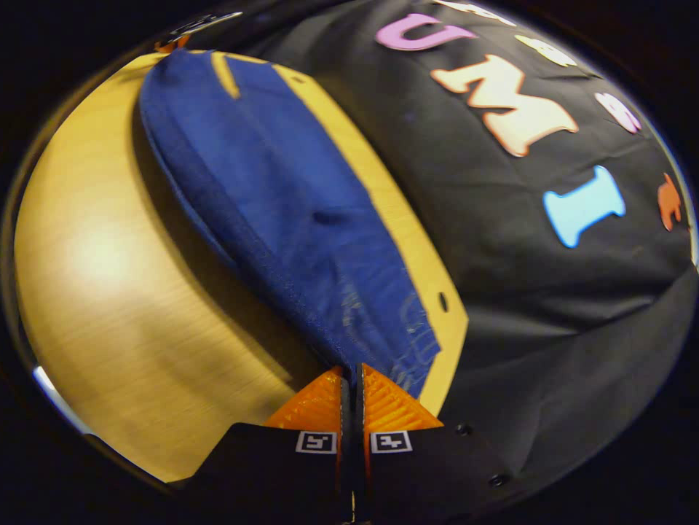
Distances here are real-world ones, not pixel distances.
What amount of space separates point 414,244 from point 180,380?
0.489m

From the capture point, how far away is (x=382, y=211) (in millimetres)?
444

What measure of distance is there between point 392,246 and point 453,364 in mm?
332

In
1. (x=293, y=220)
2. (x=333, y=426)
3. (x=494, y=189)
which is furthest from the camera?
(x=494, y=189)

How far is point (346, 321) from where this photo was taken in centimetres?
24.2

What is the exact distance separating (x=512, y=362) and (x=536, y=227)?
54.6 centimetres

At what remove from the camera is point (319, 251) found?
0.247 metres

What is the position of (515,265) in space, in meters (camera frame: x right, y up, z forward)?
(0.445, -0.007, 0.505)

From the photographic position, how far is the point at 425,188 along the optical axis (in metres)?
0.551

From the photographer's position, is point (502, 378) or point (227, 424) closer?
point (227, 424)

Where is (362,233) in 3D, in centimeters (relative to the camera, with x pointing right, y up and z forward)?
(1.9, 4.6, 32.5)

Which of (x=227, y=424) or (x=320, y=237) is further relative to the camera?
(x=320, y=237)

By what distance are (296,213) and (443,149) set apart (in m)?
0.455

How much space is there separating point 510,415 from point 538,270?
519 mm

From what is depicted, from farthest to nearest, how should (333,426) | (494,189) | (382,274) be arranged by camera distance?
(494,189) → (382,274) → (333,426)

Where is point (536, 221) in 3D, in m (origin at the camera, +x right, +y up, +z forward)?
(0.464, 0.121, 0.429)

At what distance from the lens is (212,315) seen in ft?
0.475

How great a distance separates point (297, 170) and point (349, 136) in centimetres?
34.0

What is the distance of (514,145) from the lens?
380 mm

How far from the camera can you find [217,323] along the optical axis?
14.5 centimetres

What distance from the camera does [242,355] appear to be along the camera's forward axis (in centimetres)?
14.6

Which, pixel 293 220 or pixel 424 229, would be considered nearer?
pixel 293 220

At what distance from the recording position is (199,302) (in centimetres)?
14.2
